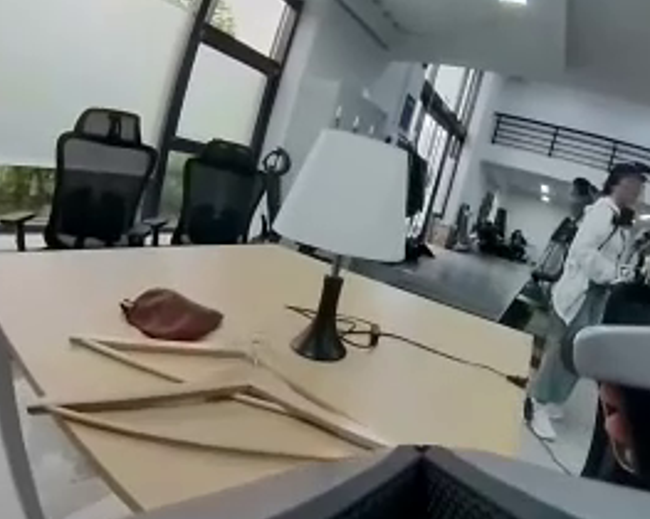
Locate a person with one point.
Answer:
[619,236]

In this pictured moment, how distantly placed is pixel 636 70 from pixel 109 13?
4291 mm

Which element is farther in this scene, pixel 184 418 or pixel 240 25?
pixel 240 25

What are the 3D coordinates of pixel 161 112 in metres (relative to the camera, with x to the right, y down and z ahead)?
(-1.203, -1.040, 2.611)

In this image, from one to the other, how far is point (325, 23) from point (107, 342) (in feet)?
11.48

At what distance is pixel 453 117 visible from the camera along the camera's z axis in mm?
4353

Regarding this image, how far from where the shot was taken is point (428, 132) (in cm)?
435.3

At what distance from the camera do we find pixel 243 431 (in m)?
0.41

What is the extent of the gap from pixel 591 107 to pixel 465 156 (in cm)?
199.5

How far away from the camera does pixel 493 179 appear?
468.6 cm

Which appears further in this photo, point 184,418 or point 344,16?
point 344,16

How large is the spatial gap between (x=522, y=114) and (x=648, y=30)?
8.593ft

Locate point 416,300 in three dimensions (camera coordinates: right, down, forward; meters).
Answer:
(0.278, 0.127, 1.123)

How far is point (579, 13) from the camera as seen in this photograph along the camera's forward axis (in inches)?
85.75

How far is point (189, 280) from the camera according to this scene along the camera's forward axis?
0.87 meters

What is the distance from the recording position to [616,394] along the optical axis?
0.15 m

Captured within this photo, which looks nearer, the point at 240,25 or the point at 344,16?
the point at 240,25

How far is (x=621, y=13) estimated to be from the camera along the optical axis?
1.92m
